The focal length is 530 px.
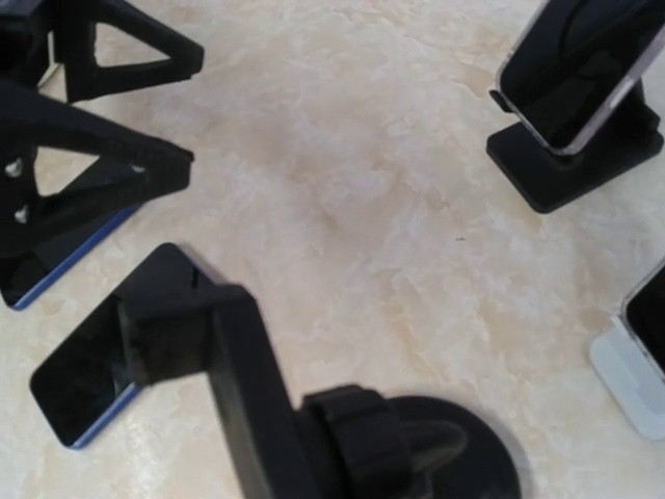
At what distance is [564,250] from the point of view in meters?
0.316

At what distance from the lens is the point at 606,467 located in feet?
0.824

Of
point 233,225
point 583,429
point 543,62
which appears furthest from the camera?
point 233,225

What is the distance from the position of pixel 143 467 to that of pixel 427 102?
325 millimetres

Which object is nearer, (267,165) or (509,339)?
(509,339)

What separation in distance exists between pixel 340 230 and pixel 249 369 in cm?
27.3

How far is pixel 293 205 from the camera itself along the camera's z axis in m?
0.373

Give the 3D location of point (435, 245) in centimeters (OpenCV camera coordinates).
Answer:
(6.9, -0.3, 33.6)

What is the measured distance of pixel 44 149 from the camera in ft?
1.520

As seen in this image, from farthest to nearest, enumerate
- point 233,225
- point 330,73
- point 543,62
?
point 330,73, point 233,225, point 543,62

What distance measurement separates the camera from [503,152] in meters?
0.352

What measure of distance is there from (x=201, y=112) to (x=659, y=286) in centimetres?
36.6

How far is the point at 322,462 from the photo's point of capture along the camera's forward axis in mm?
84

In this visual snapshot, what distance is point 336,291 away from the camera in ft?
1.095

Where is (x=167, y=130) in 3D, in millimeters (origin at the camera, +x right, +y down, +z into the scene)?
(-137, -102, 438)

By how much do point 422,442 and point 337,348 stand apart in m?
0.227

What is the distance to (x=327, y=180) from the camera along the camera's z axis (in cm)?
37.8

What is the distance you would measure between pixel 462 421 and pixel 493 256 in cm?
10.8

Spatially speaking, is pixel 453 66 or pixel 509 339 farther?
pixel 453 66

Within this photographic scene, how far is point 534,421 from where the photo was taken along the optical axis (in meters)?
0.272

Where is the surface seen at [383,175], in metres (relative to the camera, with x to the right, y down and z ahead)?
(0.040, -0.053, 0.370)

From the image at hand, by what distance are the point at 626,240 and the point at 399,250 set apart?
14.6cm
